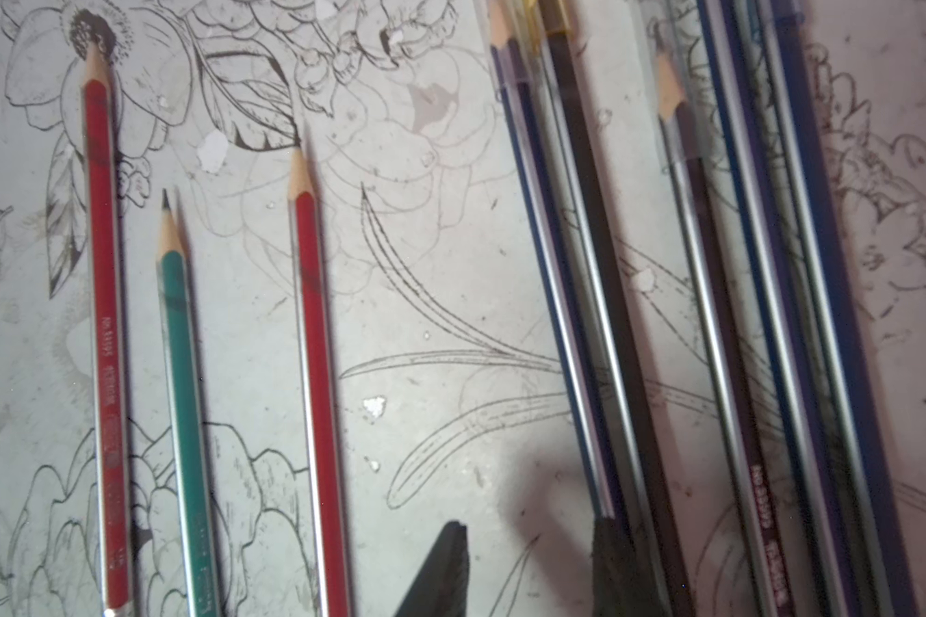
Operator: Report the horizontal and vertical correction that brings the gripper in line with the red pencil seen at (308,258). A rough figure will do.
Robot: 6 centimetres to the left, 4 centimetres up.
Operator: Are my finger tips less than 6.5 centimetres off from the green pencil seen at (171,261)?
Robot: No.
Operator: How far past the fingertips, in the pointing direction, is the red pencil seen at (308,258)? A rough figure will do.
Robot: 5 centimetres.
